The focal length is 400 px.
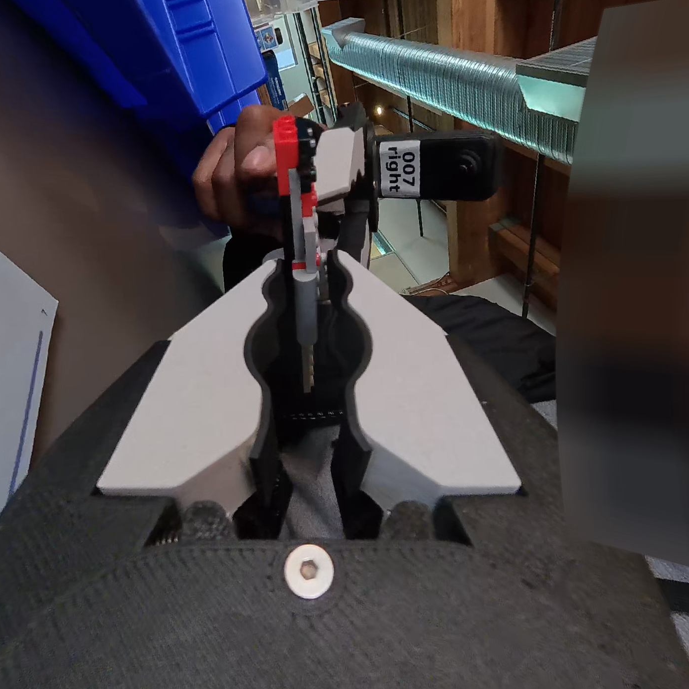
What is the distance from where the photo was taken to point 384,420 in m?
0.078

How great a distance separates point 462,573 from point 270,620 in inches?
0.95

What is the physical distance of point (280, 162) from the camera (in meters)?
0.109

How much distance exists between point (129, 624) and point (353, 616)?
2.6 cm

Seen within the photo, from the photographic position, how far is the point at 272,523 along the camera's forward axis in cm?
28.6

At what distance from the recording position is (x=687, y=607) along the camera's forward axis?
0.250 metres

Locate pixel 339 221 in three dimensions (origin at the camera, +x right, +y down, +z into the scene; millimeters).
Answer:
(-4, -79, 246)

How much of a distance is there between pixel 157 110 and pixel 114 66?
0.130 feet

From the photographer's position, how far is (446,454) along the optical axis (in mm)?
73

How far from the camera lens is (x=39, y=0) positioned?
0.447 ft

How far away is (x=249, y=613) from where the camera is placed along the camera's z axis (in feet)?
0.163

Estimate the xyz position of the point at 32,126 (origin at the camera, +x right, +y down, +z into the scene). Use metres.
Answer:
(-0.121, -0.085, 0.135)

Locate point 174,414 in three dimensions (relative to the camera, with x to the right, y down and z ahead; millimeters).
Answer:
(-32, 13, 75)

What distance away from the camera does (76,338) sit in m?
0.129

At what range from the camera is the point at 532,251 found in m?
3.611
